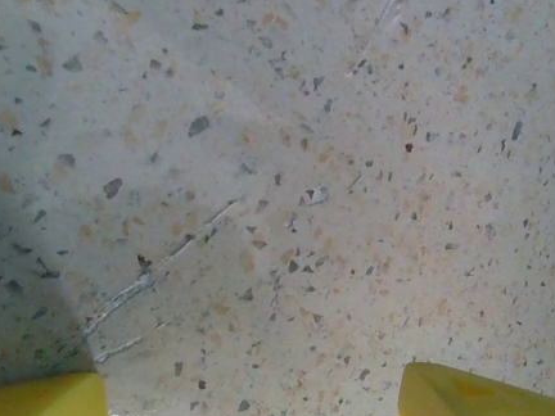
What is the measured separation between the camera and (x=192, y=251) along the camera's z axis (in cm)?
9.4

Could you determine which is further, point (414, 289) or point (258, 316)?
point (414, 289)

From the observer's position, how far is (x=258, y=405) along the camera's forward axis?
11.1 cm

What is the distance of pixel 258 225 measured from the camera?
101 millimetres

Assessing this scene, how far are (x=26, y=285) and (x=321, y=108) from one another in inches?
2.56

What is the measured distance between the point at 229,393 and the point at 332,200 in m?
0.05

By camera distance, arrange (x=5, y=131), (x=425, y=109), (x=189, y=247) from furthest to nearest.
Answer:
(x=425, y=109), (x=189, y=247), (x=5, y=131)

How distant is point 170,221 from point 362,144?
4.7cm

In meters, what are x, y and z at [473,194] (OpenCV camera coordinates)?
(0.052, -0.004, 0.137)

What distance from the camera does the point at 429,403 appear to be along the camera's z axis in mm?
81

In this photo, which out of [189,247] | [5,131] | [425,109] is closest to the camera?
[5,131]

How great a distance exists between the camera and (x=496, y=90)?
133 mm

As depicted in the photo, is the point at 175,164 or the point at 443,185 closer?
the point at 175,164

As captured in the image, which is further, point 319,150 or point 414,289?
point 414,289

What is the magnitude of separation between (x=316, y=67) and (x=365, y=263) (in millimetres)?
47

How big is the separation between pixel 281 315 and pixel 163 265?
3.1 centimetres

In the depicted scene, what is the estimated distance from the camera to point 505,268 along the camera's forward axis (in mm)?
153

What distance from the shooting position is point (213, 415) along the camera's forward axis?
0.10 meters

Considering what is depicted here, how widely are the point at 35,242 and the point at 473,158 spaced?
4.23 inches

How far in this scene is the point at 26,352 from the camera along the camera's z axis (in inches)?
3.18

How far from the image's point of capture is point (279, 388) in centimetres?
11.4

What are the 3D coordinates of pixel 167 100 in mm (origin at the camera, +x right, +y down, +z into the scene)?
(-19, -19, 85)

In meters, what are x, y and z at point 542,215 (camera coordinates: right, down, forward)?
(0.080, 0.002, 0.157)
